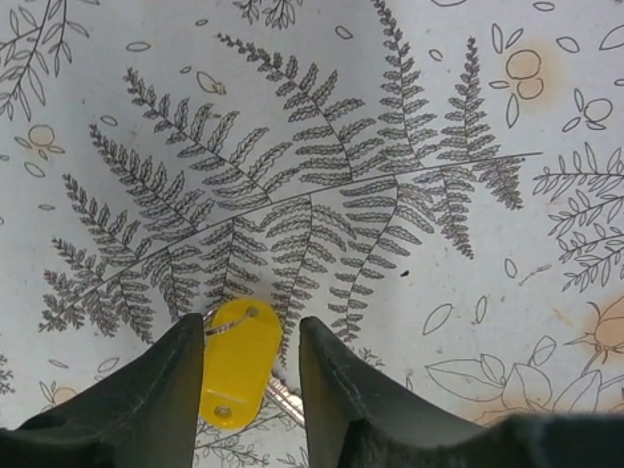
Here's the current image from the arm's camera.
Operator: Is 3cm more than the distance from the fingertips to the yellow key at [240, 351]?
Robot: Yep.
